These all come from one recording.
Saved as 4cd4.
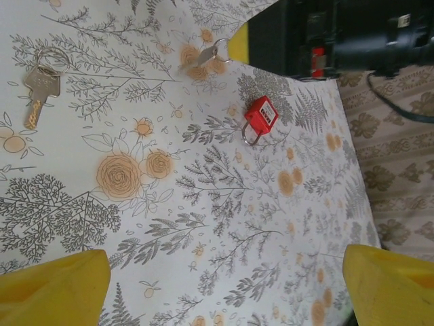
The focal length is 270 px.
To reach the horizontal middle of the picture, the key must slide right.
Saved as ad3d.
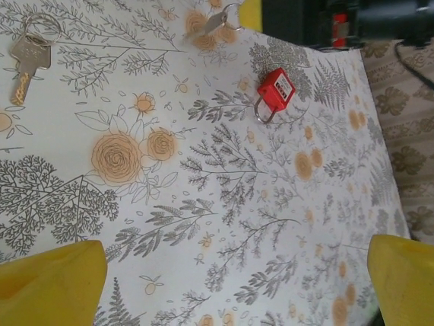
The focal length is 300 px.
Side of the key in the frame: left.
